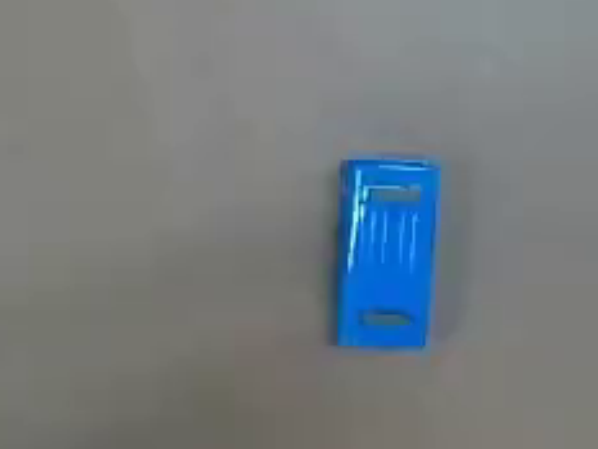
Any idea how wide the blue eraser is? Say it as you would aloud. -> Five centimetres
